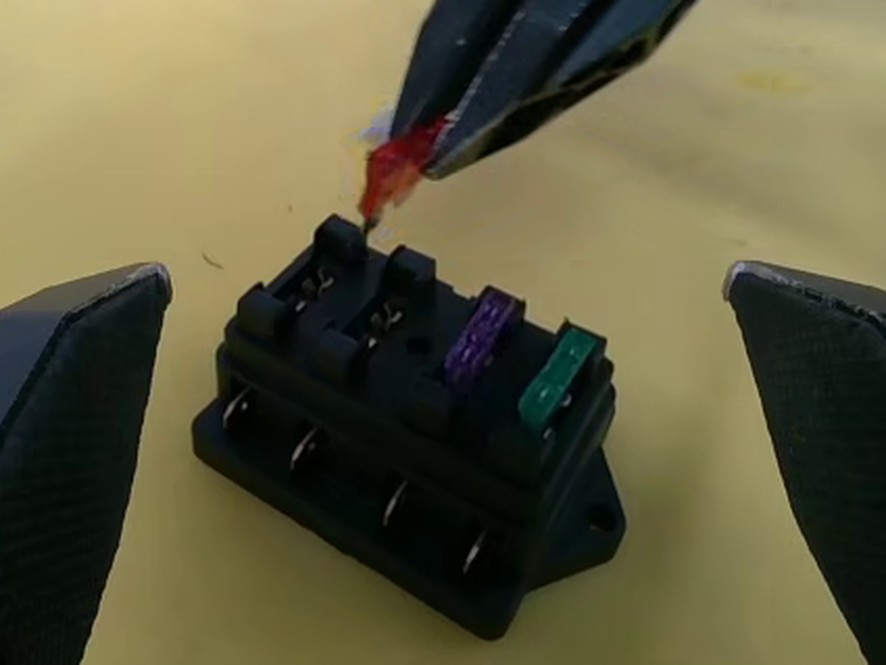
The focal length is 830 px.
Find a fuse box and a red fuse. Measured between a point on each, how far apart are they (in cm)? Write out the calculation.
Fuse box: at (413, 436), depth ≈ 13.0 cm
Red fuse: at (392, 171), depth ≈ 13.7 cm
Offset across the image ≈ 4.2 cm
Depth offset = 13.7 - 13.0 = 0.7 cm
Straight-line distance = √(offset across the image² + depth offset²) = √(4.2² + 0.7²) = 4.3 cm
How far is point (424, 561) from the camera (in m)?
0.133
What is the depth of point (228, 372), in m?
0.147
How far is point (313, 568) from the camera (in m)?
0.137
